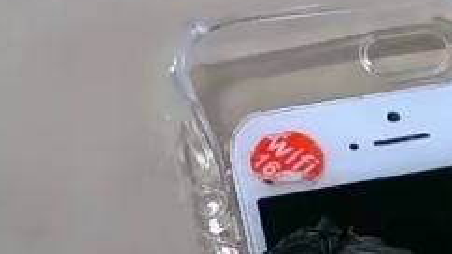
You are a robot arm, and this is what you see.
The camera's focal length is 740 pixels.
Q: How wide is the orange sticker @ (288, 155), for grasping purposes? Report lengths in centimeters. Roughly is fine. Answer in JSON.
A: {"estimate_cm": 1}
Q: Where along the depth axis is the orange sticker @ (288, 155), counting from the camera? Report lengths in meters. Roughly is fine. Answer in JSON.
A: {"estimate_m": 0.11}
